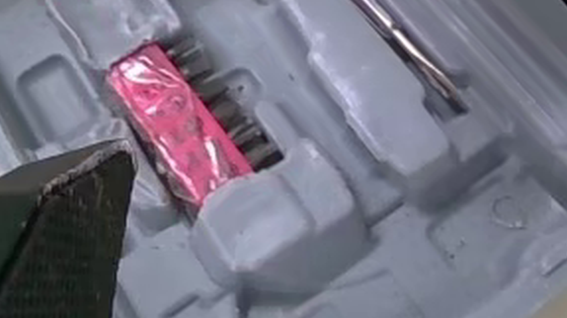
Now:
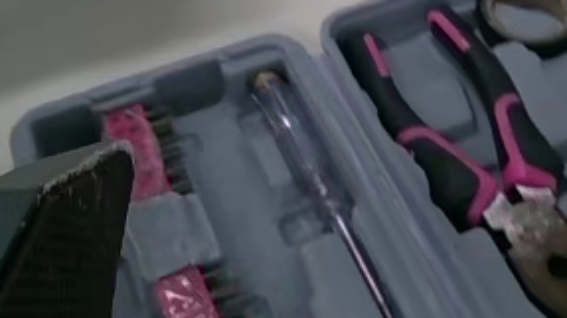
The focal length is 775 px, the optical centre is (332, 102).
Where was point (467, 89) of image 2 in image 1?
out of view
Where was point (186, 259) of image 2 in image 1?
[140, 37]
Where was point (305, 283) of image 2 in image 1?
[294, 41]
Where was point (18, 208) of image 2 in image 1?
on the gripper
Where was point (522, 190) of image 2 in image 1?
out of view
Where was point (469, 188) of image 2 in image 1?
out of view
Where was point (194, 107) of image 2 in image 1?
out of view
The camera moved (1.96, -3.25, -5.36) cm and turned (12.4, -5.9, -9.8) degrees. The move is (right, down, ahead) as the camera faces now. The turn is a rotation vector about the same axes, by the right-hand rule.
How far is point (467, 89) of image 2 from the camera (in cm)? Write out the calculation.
Same point in image 1: out of view, so can't triangulate
Estimated depth ≈ 31.3 cm
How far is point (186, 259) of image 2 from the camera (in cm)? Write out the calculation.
Same point in image 1: (140, 37)
Lens distortion: small
Without the rotation = (140, 37) rotated by (-12.4, 5.9, 9.8) degrees = (222, 180)
Disparity in y = 180 - 259 = -79 px
Pixels from centre = 180 - 102 = 78 px
Depth = (focal length × move down - pixels from centre × move ahead) / disparity = (775 × (-3.25) - 78 × (-5.36)) / (-79) = (-2518.75 - (-418.08)) / (-79) = -2100.67 / (-79) = 26.6 cm
